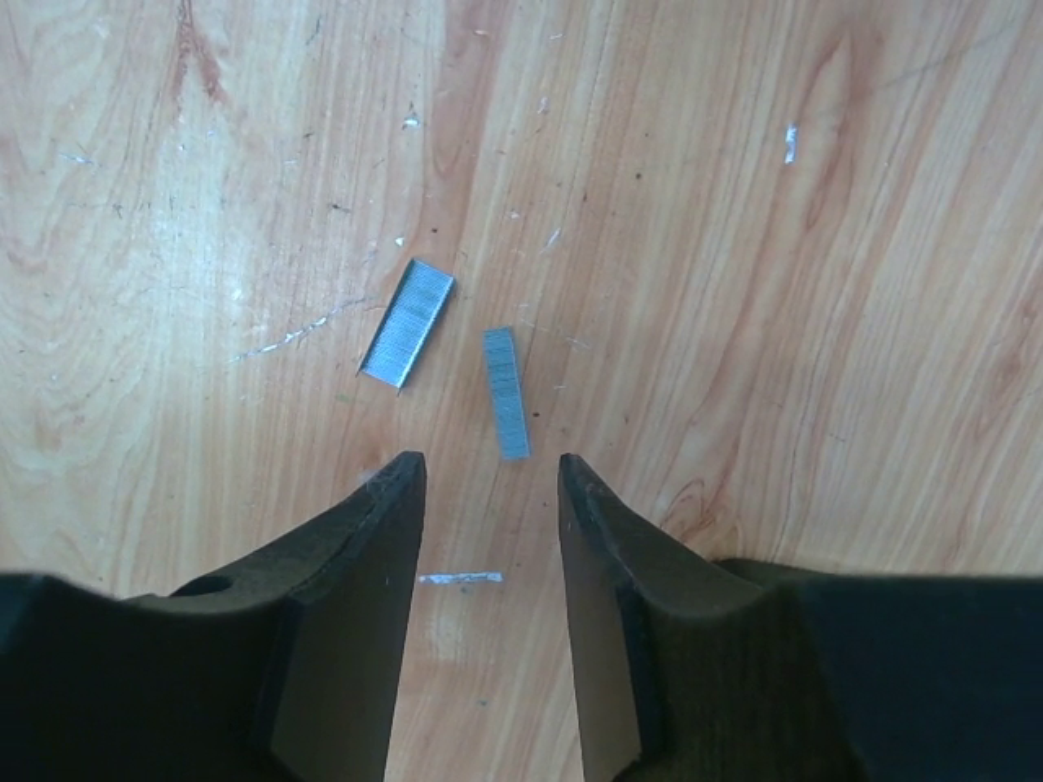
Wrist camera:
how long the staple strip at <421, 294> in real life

About 3.4 centimetres.

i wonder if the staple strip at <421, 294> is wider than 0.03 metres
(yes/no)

No.

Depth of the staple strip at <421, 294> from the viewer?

About 17.0 centimetres.

